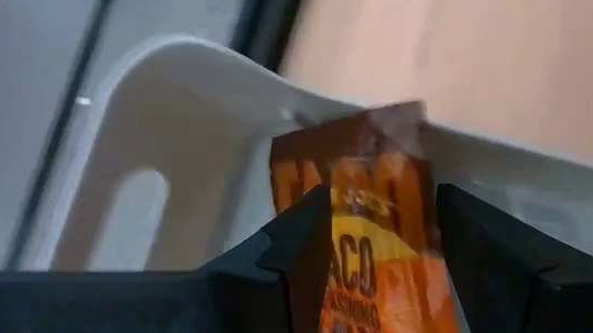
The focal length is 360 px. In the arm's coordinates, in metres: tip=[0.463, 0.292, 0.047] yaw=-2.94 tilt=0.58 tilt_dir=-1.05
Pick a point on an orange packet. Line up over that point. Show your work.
Orange packet: at (375, 239)
Where the gripper would land: (383, 205)
Offset right in the image ≈ -0.002 m
Offset up in the image ≈ -0.010 m
Image right, in the arm's axes = (cos(yaw), sin(yaw)) = (cos(-2.94), sin(-2.94)) = (-0.980, -0.200)
Image up, in the arm's axes = (-sin(yaw), cos(yaw)) = (0.200, -0.980)
Move = offset right · image right + offset up · image up = -0.002 · (-0.980, -0.200) + (-0.010) · (0.200, -0.980) = (0.000, 0.010) m
New position = tip + move = (0.463, 0.292) + (0.000, 0.010) = (0.463, 0.302) m
Distance to move = √(0.000² + 0.010²) = 0.010 m
Already lined up (within 0.02 m)? 0.010 < 0.02, so yes
